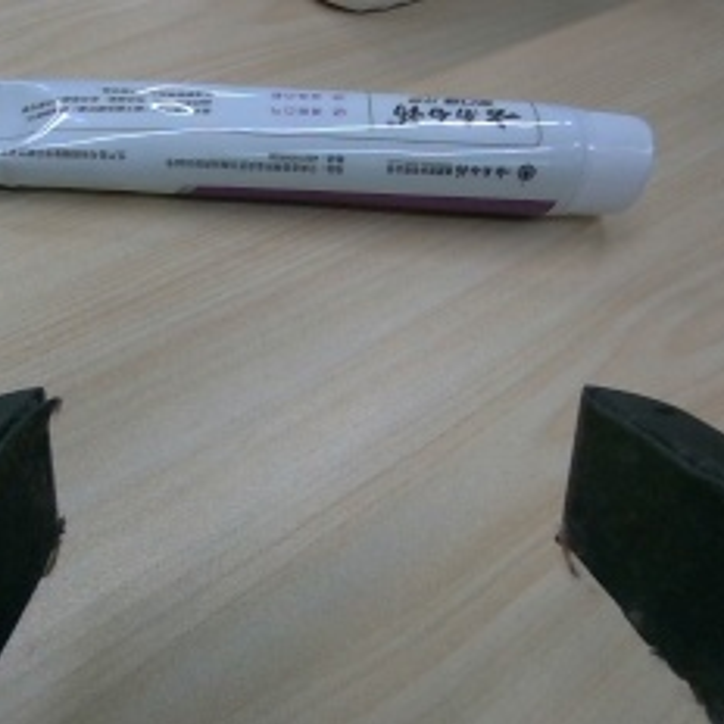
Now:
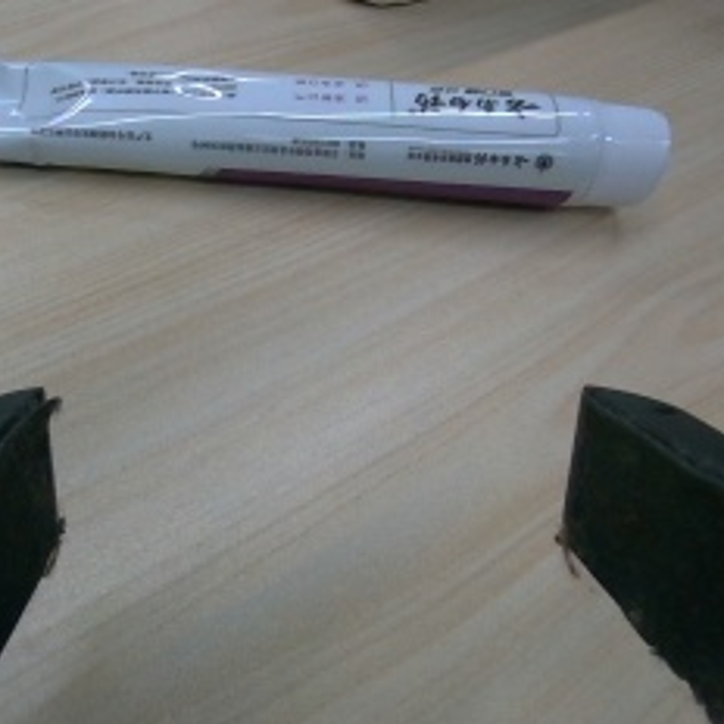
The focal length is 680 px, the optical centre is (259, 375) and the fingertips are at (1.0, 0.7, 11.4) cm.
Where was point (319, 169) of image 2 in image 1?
[298, 185]
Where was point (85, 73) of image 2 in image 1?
[56, 91]
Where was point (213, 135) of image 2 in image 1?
[188, 152]
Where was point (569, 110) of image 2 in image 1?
[550, 119]
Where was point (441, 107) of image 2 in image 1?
[420, 119]
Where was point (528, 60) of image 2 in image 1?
[510, 65]
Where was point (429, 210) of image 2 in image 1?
[411, 223]
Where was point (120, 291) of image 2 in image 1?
[95, 316]
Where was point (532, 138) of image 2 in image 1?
[512, 148]
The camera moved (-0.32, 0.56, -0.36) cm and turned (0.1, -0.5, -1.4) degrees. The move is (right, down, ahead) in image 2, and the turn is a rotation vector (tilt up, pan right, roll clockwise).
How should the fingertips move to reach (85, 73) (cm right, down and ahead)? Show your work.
In image 1: (56, 91)
Lens distortion: small
Corrected for the turn = (56, 91) rotated by (-0.1, 0.5, 1.4) degrees = (70, 88)
Shift in x = 70 − 85 = -15 px
Pixels from centre = 70 − 259 = -189 px
Depth = (focal length × move right − pixels from centre × move ahead) ÷ shift = (680 × (-0.32) − (-189) × (-0.36)) ÷ (-15) = (-217.6 − 68.04) ÷ (-15) = -285.64 ÷ (-15) = 19.0 cm
Right of the camera = (x − centre x) × depth ÷ focal length = (85 − 259) × 19.0 ÷ 680 = -4.9 cm
Down from the camera = (y − centre y) × depth ÷ focal length = (73 − 375) × 19.0 ÷ 680 = -8.4 cm
Offset = (right, down, depth) − fingertips = (-4.9, -8.4, 19.0) − (1.0, 0.7, 11.4) = (-5.9, -9.1, 7.6) cm
Would closing now pinch that exact spot? no
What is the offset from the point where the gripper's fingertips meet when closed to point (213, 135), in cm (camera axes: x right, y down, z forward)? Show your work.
In image 1: (188, 152)
Lens distortion: small
Corrected for the turn = (188, 152) rotated by (-0.1, 0.5, 1.4) degrees = (199, 152)
Shift in y = 152 − 135 = 17 px
Pixels from centre = 152 − 375 = -223 px
Depth = (focal length × move down − pixels from centre × move ahead) ÷ shift = (680 × 0.56 − (-223) × (-0.36)) ÷ 17 = (380.8 − 80.28) ÷ 17 = 300.52 ÷ 17 = 17.7 cm
Right of the camera = (x − centre x) × depth ÷ focal length = (213 − 259) × 17.7 ÷ 680 = -1.2 cm
Down from the camera = (y − centre y) × depth ÷ focal length = (135 − 375) × 17.7 ÷ 680 = -6.2 cm
Offset = (right, down, depth) − fingertips = (-1.2, -6.2, 17.7) − (1.0, 0.7, 11.4) = (-2.2, -6.9, 6.3) cm
Would closing now pinch that exact spot? no
